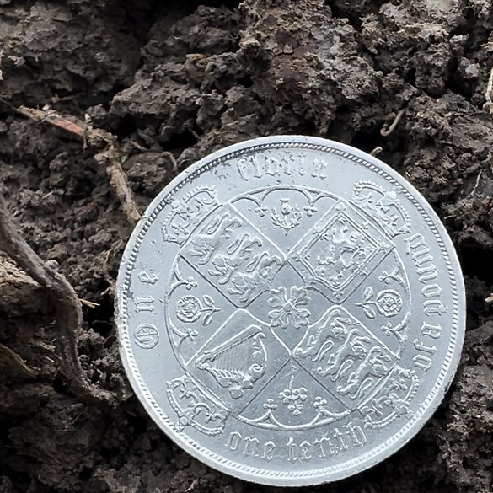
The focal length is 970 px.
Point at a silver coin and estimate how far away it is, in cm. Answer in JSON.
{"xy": [292, 311], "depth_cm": 8.8}
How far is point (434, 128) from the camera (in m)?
0.089
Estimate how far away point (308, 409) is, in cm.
8.7
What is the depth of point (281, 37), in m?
0.089
